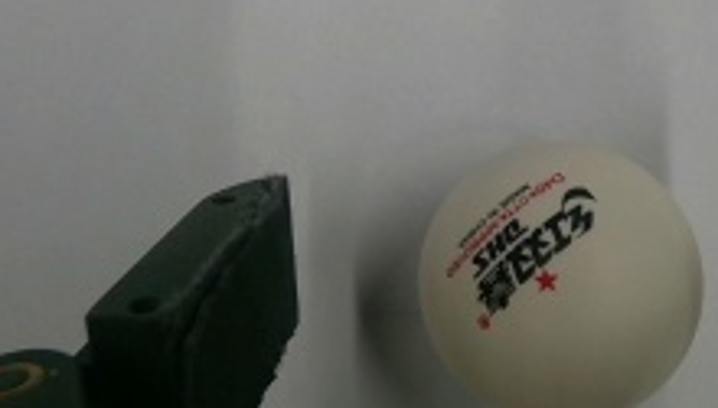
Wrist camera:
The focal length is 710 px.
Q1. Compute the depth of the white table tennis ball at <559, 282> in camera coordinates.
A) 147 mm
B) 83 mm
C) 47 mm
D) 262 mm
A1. B

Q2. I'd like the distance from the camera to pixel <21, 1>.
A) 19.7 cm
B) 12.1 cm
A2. B

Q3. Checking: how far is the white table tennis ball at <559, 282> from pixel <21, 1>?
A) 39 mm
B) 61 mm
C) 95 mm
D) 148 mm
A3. C

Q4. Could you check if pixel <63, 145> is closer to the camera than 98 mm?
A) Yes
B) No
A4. B

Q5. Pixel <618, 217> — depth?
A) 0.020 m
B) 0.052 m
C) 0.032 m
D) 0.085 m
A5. D

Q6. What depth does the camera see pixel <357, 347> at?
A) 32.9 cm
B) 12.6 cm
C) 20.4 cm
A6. B

